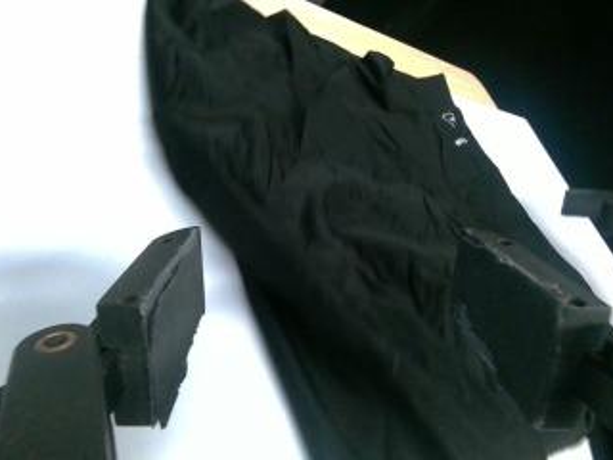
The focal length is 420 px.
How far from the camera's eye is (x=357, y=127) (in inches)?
10.86

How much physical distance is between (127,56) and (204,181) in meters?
0.068

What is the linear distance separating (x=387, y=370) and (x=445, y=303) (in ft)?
0.206

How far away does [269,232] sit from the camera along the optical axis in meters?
0.182

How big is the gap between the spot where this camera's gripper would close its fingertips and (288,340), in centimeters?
6.7

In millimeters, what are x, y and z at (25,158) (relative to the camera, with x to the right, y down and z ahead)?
(-94, -24, 135)

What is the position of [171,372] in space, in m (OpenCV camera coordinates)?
(-0.026, 0.028, 0.080)

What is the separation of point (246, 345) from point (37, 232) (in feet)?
0.261

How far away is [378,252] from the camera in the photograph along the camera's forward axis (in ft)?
0.729

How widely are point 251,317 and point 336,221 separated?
76mm

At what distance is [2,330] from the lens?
0.110 metres

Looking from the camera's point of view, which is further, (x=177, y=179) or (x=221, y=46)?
(x=221, y=46)

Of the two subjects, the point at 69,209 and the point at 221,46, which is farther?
the point at 221,46

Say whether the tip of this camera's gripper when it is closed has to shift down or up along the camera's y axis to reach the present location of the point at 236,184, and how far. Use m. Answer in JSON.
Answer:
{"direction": "up", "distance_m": 0.028}

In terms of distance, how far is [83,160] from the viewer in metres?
0.148

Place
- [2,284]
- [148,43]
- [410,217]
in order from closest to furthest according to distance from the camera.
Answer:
[2,284] → [148,43] → [410,217]

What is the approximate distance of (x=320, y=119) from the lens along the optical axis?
10.00 inches

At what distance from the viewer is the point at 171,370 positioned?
80 millimetres

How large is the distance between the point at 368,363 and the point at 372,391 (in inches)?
0.48

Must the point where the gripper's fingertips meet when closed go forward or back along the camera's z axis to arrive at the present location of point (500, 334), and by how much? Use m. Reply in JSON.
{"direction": "back", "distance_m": 0.029}

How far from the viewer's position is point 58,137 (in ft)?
0.478

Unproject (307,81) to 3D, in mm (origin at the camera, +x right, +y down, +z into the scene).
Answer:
(0, -96, 268)

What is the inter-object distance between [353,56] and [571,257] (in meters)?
0.316

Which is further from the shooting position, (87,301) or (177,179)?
(177,179)

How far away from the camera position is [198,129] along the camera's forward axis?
0.189 meters

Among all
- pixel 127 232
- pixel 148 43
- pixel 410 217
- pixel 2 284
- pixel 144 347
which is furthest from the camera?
pixel 410 217

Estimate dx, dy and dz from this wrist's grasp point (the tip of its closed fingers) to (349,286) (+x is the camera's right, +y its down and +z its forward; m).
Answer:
(0.014, 0.019, 0.085)
